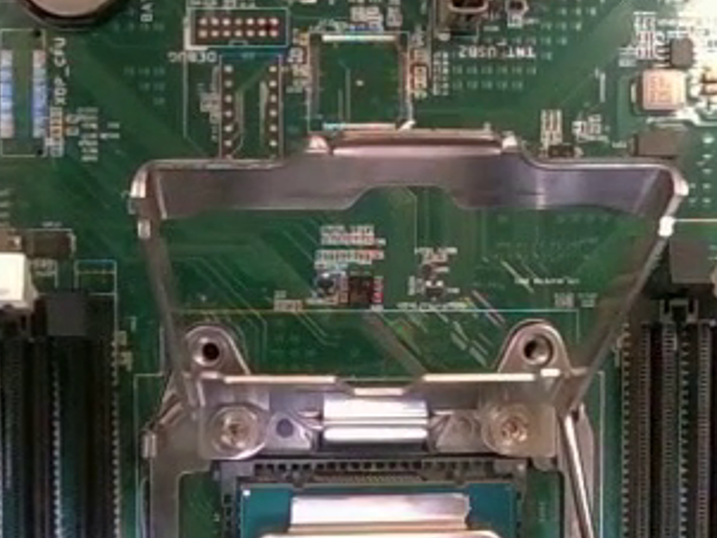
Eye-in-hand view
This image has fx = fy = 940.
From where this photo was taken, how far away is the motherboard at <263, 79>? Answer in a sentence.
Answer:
The motherboard at <263, 79> is at a depth of 6.3 inches.
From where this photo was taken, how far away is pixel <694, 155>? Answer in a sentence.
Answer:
Pixel <694, 155> is at a depth of 6.5 inches.
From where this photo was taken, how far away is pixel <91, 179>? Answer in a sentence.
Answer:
Pixel <91, 179> is at a depth of 6.2 inches.
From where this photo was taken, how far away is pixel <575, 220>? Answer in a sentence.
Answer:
Pixel <575, 220> is at a depth of 6.4 inches.
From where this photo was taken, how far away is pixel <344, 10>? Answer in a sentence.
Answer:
Pixel <344, 10> is at a depth of 6.4 inches.
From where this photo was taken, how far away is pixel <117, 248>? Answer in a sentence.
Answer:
Pixel <117, 248> is at a depth of 6.2 inches.
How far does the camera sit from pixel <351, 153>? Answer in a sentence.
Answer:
The camera's distance to pixel <351, 153> comes out to 3.9 inches.
